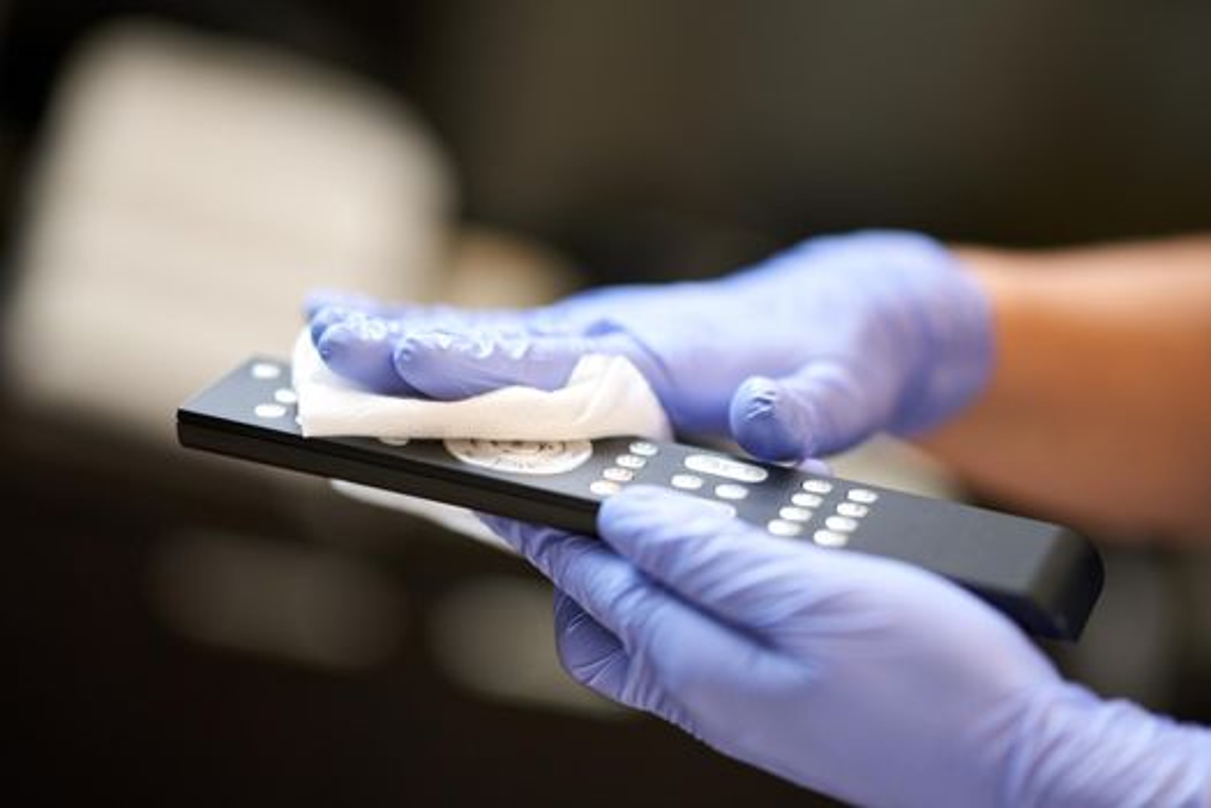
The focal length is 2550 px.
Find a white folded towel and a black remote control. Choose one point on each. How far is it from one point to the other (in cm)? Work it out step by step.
White folded towel: at (478, 419), depth ≈ 56.6 cm
Black remote control: at (732, 483), depth ≈ 56.9 cm
Gap across the image ≈ 5.8 cm
Depth gap = 56.9 - 56.6 = 0.3 cm
Total distance = √(gap across the image² + depth gap²) = √(5.8² + 0.3²) = 5.8 cm
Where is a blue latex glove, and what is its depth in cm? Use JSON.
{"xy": [716, 345], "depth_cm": 63.6}
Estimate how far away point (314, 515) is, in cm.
89.0
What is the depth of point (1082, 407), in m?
0.742
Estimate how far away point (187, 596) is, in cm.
88.8
